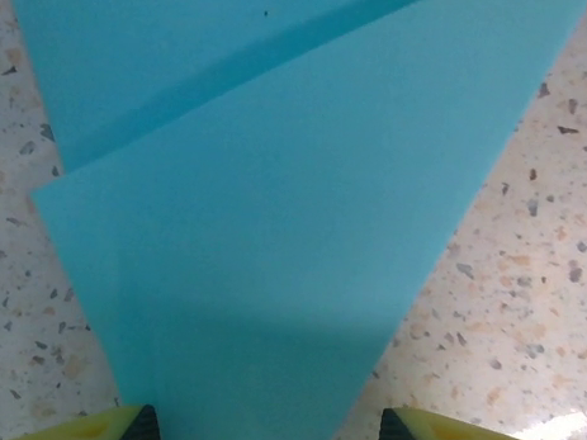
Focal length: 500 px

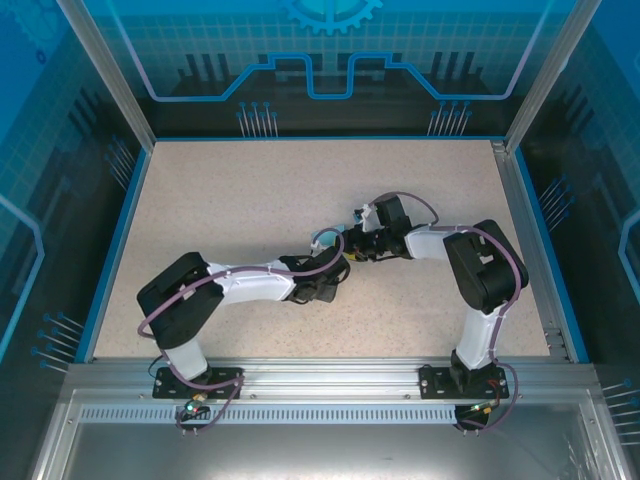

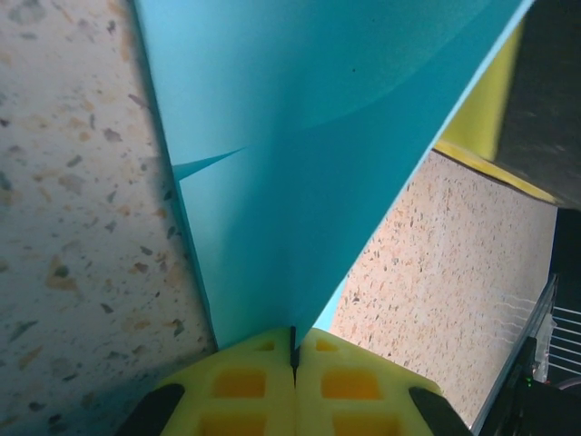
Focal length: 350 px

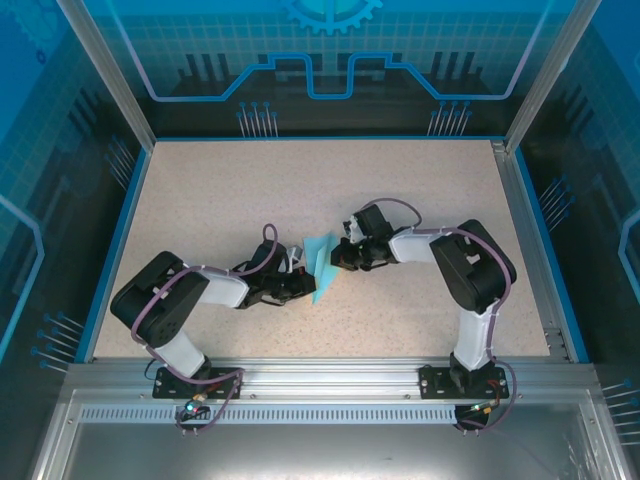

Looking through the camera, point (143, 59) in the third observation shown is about 61 millimeters away.
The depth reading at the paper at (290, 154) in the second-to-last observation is 83 millimeters.
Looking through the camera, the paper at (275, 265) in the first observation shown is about 102 millimeters away.
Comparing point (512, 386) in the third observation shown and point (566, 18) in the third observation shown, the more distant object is point (512, 386) in the third observation shown.
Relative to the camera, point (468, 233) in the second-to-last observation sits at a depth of 211 millimeters.
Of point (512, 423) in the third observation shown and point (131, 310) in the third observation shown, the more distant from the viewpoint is point (512, 423) in the third observation shown.
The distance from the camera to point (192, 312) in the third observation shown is 75 millimeters.
